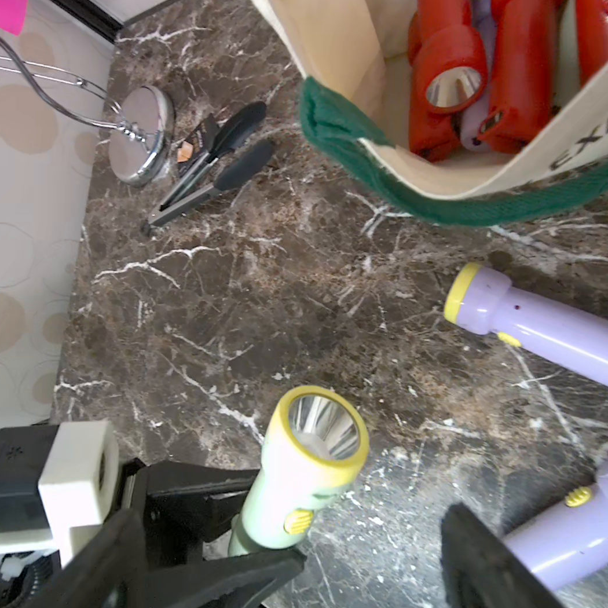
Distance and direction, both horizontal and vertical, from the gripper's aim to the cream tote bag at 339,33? 2.9 cm to the right; 12.4 cm up
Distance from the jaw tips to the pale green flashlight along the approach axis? About 5.5 cm
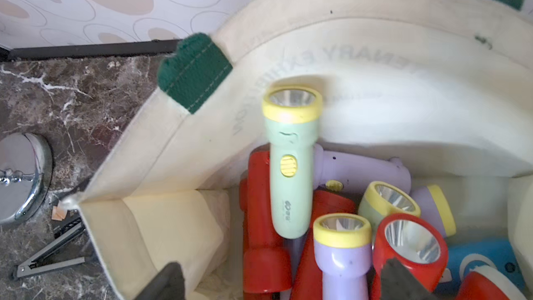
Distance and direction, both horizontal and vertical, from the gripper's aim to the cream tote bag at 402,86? 8.4 cm to the right; 1.8 cm up
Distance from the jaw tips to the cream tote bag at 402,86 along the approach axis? About 12.4 cm
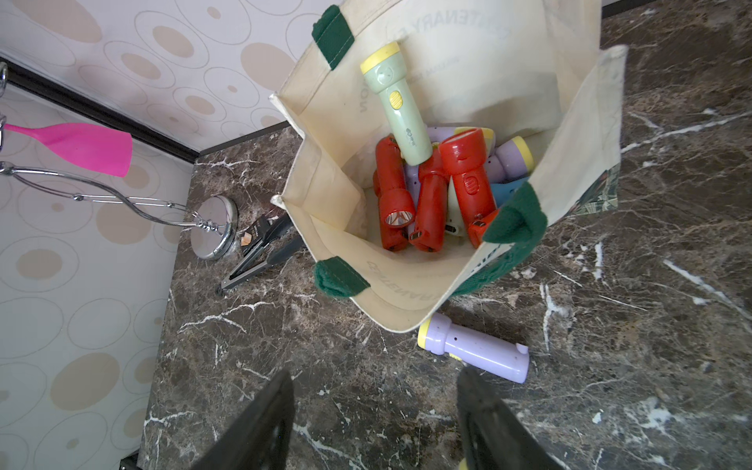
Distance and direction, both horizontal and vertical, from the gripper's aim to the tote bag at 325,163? 5.1 cm to the left; 2.9 cm up
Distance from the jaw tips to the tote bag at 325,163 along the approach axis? About 20.0 cm
